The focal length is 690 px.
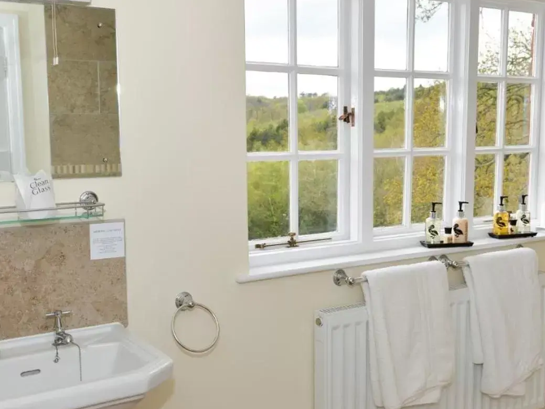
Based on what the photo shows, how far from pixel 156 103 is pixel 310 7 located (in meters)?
0.83

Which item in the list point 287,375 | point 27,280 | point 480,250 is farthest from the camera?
point 480,250

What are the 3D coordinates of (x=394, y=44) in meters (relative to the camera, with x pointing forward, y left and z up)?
(2.76, -0.48, 0.63)

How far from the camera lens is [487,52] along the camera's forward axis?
3.06m

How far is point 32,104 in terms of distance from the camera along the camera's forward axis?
183 centimetres

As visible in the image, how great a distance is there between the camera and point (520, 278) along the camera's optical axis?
109 inches

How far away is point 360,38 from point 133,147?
1054mm

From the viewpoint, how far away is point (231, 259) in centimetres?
221

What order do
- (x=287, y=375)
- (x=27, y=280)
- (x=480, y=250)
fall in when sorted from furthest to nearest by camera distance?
(x=480, y=250) → (x=287, y=375) → (x=27, y=280)

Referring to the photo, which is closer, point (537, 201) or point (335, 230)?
point (335, 230)

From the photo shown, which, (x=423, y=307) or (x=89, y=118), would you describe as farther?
(x=423, y=307)

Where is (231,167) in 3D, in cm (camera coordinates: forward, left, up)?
(218, 13, 12)

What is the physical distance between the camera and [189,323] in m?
2.14

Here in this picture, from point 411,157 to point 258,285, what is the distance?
0.95m

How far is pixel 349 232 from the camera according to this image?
269 centimetres

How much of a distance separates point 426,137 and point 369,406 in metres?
1.14

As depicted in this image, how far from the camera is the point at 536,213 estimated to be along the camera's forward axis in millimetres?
3285

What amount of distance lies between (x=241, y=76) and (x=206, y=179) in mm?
349

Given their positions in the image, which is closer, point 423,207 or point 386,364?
point 386,364

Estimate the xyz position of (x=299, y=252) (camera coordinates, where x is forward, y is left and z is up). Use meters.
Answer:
(2.49, -0.10, -0.18)

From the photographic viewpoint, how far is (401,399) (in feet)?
7.99

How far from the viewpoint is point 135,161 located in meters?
1.99

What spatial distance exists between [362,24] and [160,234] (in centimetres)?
114
